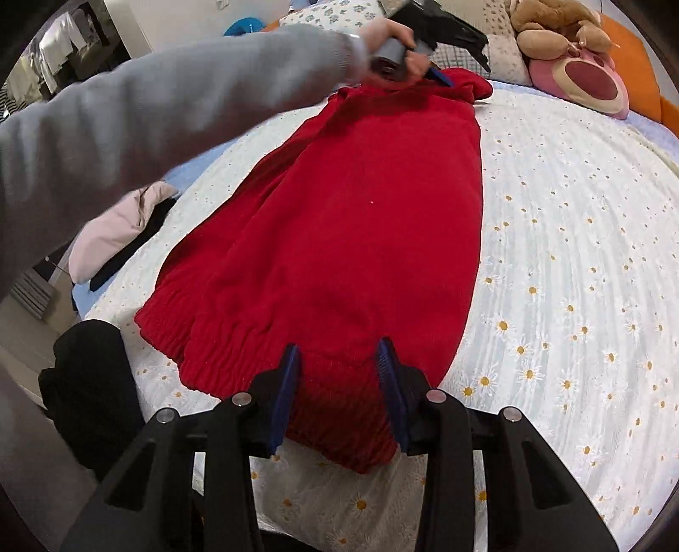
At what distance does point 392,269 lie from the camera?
15.0 centimetres

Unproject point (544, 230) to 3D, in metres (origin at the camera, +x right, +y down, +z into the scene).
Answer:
(0.168, -0.042, 0.161)

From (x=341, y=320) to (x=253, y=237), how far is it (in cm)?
9.8

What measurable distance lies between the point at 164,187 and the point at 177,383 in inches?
20.33

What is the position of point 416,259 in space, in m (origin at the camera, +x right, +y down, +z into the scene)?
(0.046, -0.014, 0.151)

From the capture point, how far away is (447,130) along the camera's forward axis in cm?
22.8

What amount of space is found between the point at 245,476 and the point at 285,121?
0.74 meters

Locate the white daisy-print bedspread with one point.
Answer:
(573, 255)

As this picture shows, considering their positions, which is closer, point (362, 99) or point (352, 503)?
point (352, 503)

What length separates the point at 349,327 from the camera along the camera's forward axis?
139 millimetres

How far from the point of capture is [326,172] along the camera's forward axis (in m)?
0.22

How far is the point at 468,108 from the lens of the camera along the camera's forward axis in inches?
10.77

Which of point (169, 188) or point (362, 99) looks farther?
point (169, 188)

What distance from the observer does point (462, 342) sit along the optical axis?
14.1 cm

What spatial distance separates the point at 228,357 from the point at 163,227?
474mm

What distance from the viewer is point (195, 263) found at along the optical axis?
0.707ft

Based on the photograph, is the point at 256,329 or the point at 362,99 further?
the point at 362,99

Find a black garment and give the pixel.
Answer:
(89, 382)

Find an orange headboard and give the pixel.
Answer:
[649, 85]

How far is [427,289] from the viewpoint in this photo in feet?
0.46
